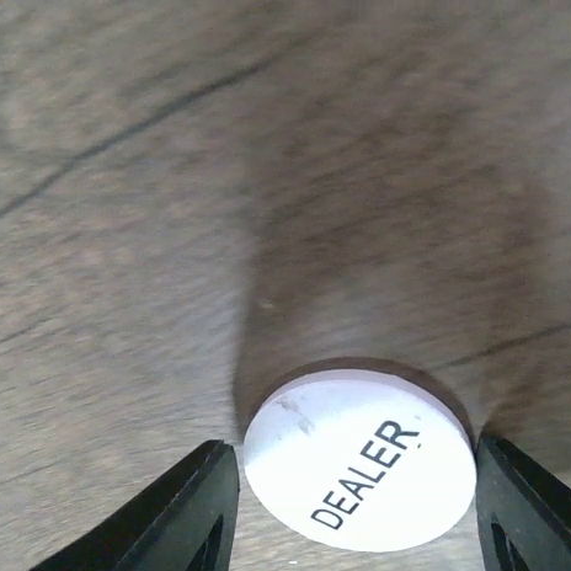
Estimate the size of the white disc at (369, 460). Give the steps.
Physical size ≈ 4.5 cm
Edges: (244, 452), (475, 467)
Size in the image = sqrt((475 - 244)^2 + (467 - 452)^2) = 231 px
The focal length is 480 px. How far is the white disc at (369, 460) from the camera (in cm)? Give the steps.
Depth = focal length * physical size / size in the image = 480 * 4.5 / 231 = 9.4 cm
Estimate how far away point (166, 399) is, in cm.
9.9
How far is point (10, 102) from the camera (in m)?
0.07
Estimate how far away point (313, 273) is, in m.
0.08
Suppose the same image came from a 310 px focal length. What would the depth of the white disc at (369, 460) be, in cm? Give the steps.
Depth = focal length * physical size / size in the image = 310 * 4.5 / 231 = 6.0 cm
